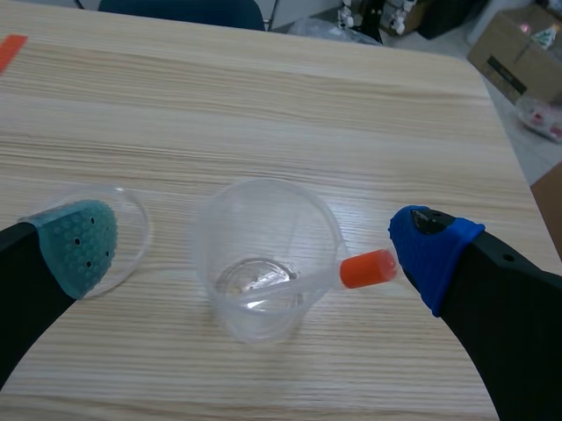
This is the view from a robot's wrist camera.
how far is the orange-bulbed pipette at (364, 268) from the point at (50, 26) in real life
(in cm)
44.7 cm
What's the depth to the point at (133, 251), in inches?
10.1 in
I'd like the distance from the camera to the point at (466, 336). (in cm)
8.5 cm
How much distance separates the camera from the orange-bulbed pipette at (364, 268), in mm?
142 mm
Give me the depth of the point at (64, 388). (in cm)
20.7 cm
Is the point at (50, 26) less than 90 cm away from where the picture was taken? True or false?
true
